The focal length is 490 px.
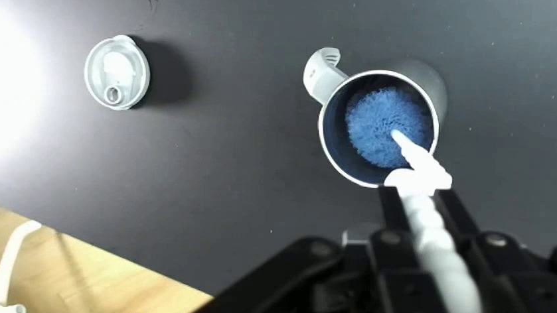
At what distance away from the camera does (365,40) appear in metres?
0.556

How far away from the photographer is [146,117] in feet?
2.200

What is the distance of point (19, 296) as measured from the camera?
182.5cm

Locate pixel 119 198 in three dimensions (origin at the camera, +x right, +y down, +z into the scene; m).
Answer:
(-0.221, 0.060, 0.711)

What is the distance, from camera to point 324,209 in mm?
616

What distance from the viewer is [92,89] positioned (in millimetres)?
668

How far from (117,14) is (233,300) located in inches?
24.47

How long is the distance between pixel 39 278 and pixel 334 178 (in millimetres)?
1532

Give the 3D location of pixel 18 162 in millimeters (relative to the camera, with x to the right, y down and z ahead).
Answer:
(-374, 9, 754)

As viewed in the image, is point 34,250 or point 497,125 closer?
point 497,125

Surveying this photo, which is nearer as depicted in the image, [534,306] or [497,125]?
[534,306]

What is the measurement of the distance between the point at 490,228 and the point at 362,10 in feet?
0.968

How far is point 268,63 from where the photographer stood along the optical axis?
600 mm

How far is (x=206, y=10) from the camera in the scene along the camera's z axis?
2.008 ft

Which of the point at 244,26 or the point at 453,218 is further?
the point at 244,26

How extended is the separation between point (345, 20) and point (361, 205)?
0.729 feet

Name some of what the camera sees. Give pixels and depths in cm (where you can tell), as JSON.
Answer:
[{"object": "white twisted handle", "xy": [437, 243], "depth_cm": 13.1}, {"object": "wooden floor", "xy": [101, 284], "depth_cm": 170.5}, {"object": "black tabletop", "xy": [214, 143], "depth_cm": 64.6}, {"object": "steel pitcher", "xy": [334, 132]}, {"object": "round lid", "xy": [116, 73], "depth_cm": 65.4}]

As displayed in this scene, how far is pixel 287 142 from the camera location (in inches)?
24.14
